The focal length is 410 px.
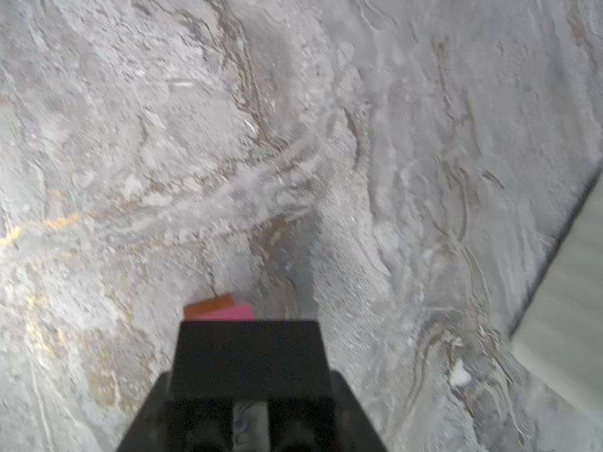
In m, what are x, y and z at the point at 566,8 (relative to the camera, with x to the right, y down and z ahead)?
(0.196, -0.153, 0.310)

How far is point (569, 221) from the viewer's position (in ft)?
1.186

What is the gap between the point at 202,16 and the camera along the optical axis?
0.220 m

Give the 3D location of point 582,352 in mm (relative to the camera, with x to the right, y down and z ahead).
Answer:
(187, 76, 316)

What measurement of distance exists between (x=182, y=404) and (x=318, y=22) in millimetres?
226

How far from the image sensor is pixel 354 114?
27.0 centimetres

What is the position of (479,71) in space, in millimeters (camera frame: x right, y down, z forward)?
(125, -105, 297)

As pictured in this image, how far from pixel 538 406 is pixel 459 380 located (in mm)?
90

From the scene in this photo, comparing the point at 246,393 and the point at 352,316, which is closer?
the point at 246,393

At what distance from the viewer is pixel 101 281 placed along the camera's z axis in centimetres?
23.9

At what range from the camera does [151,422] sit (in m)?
0.079

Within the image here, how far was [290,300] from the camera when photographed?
288 millimetres

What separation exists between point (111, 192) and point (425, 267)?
0.226m

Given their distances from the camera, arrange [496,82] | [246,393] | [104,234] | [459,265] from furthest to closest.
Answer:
[459,265], [496,82], [104,234], [246,393]

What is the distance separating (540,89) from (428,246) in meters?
0.140

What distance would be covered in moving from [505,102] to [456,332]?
0.551ft

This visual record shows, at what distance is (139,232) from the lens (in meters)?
0.240

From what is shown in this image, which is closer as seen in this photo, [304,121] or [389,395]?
[304,121]

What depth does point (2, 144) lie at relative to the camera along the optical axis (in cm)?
20.1

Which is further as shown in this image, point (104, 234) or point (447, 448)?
point (447, 448)

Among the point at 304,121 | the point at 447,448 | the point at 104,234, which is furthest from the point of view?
the point at 447,448

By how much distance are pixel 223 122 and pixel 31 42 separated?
11.2 centimetres

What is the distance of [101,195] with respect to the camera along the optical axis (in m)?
0.226
